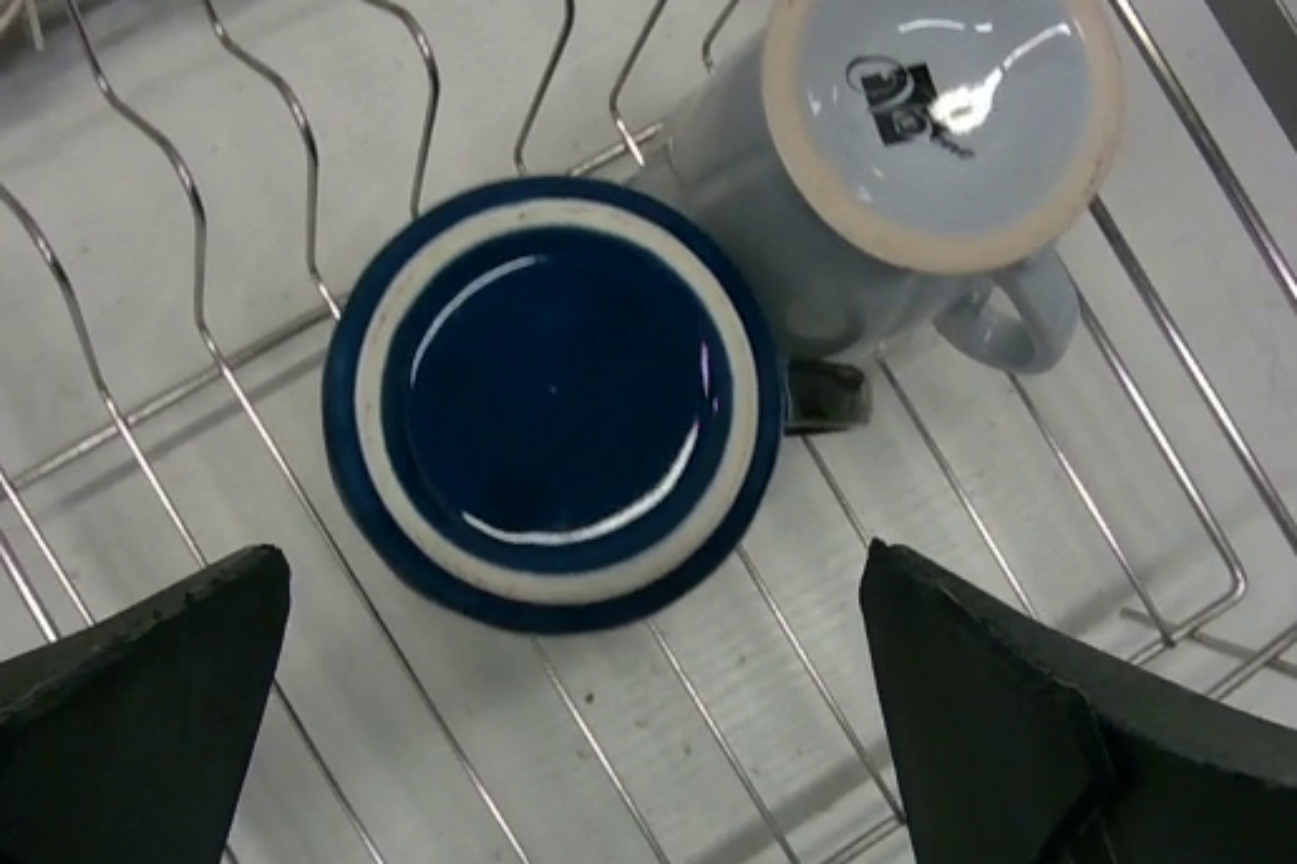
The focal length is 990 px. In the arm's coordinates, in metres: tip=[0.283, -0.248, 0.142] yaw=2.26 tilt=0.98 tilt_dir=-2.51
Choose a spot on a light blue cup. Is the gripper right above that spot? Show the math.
Light blue cup: at (892, 157)
Going straight down, the gripper lands at: (562, 615)
Gap right in the image ≈ 0.056 m
Gap up in the image ≈ 0.079 m
Image right, in the arm's axes = (cos(yaw), sin(yaw)) = (cos(2.26), sin(2.26)) = (-0.636, 0.772)
Image up, in the arm's axes = (-sin(yaw), cos(yaw)) = (-0.772, -0.636)
Move = gap right × image right + gap up × image up = 0.056 × (-0.636, 0.772) + 0.079 × (-0.772, -0.636) = (-0.097, -0.007) m
New position = tip + move = (0.283, -0.248) + (-0.097, -0.007) = (0.186, -0.255) m
Length of the move = √((-0.097)² + (-0.007)²) = 0.097 m
Lined up (within 0.02 m)? 0.097 ≥ 0.02, so no
